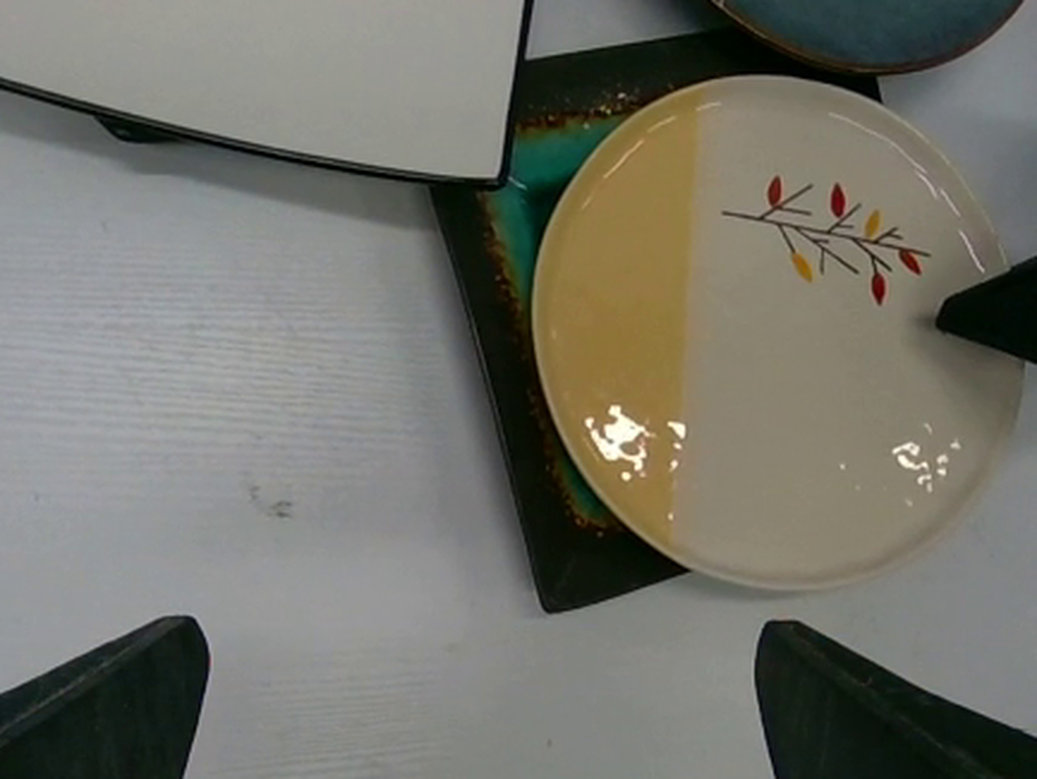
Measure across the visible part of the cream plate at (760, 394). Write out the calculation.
True size ~ 20.3 cm
Edges: (733, 80), (816, 586)
Apparent size = sqrt((816 - 733)**2 + (586 - 80)**2) = 513 px
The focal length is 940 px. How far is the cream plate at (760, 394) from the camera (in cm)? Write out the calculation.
Depth = focal length * true size / apparent size = 940 * 20.3 / 513 = 37.2 cm
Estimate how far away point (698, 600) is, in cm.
39.8
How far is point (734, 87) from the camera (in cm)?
36.7
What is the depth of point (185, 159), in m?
0.341
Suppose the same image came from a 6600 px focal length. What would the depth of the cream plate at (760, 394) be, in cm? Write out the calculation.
Depth = focal length * true size / apparent size = 6600 * 20.3 / 513 = 261.2 cm
